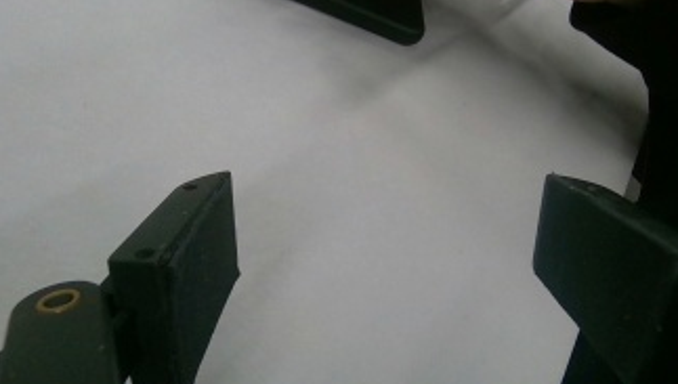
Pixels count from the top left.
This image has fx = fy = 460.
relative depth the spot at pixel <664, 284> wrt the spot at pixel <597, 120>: -253 millimeters
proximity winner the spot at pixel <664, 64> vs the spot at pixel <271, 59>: The spot at pixel <271, 59>
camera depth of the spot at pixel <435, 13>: 294 millimeters
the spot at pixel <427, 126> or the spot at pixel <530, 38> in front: The spot at pixel <427, 126>
